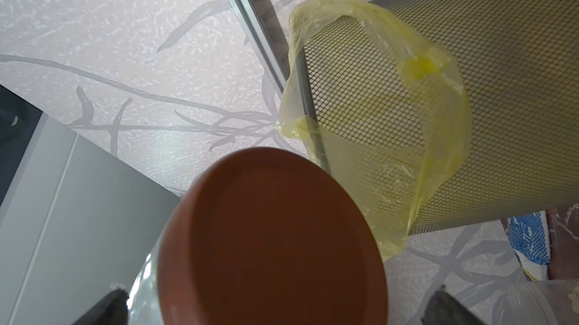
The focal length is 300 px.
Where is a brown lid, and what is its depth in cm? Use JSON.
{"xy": [273, 284], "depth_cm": 9.0}
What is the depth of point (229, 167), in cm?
10.9
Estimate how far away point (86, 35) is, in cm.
54.7
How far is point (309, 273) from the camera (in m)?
0.096
